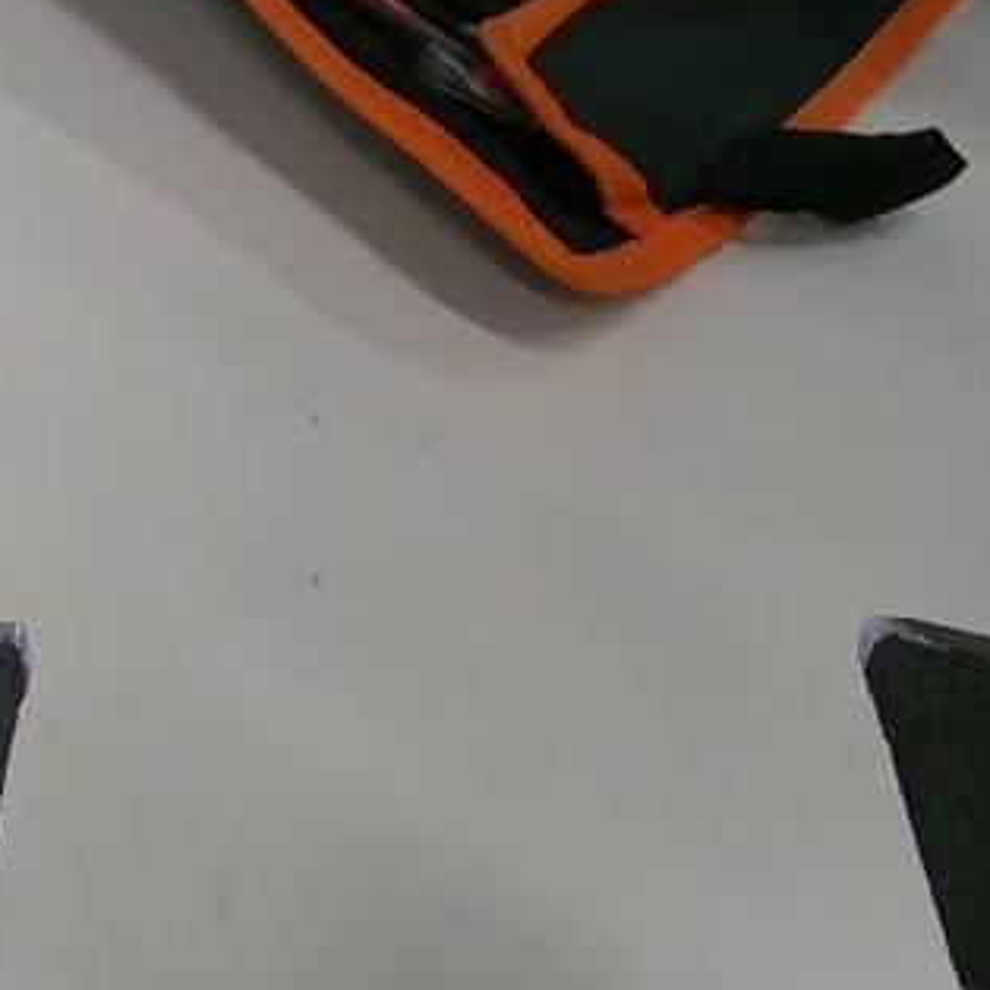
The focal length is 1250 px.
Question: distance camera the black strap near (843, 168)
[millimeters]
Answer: Approximately 223 millimeters.

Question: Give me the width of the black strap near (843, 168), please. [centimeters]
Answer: Approximately 1.6 centimeters.

